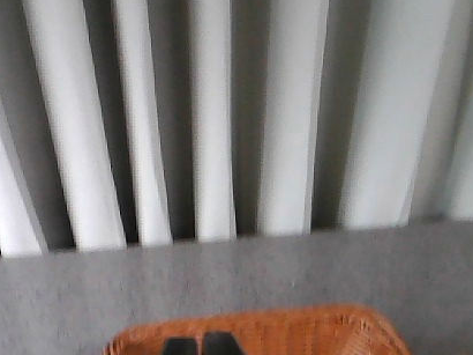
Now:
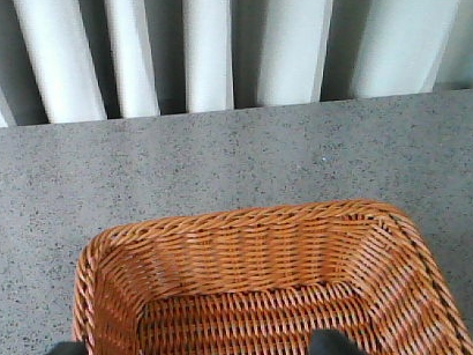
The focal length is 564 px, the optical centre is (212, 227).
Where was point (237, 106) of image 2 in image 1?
[239, 234]
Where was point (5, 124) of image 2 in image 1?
[39, 249]
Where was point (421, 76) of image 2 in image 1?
[396, 211]
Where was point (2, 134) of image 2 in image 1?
[37, 258]
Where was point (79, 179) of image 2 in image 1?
[102, 294]
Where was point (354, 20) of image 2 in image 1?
[335, 164]
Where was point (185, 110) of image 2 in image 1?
[194, 237]
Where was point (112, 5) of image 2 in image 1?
[137, 152]
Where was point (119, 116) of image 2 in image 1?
[137, 242]
